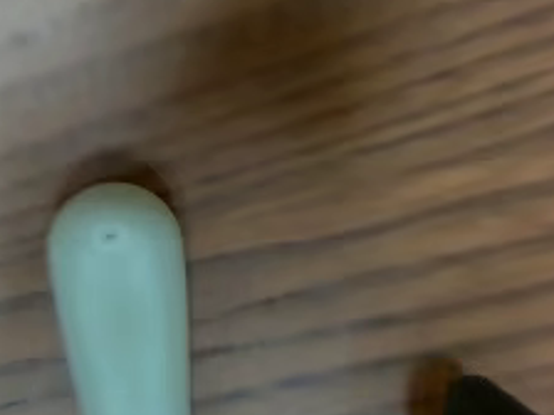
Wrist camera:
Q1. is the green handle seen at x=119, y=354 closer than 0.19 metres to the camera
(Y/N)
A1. Y

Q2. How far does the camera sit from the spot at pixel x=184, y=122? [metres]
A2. Estimated at 0.132 metres.

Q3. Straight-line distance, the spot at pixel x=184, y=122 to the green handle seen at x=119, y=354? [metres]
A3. ~0.041 metres

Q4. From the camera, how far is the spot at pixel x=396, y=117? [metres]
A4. Approximately 0.137 metres.

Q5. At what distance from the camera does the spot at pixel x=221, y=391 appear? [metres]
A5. That's 0.148 metres.

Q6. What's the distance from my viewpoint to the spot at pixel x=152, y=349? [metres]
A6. About 0.140 metres.

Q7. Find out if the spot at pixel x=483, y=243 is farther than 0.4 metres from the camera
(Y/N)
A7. N

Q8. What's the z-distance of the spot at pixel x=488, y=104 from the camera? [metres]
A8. The depth is 0.139 metres.

